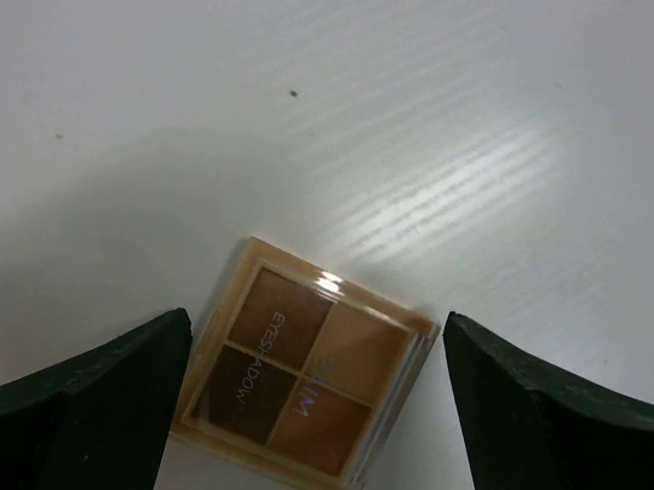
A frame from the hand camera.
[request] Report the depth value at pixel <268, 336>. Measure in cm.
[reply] 14.2 cm
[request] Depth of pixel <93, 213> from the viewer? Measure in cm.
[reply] 14.6 cm
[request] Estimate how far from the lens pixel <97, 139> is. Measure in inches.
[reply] 5.7 in
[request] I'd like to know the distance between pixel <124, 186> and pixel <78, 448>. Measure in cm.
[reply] 8.3 cm
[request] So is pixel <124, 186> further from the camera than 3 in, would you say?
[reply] Yes
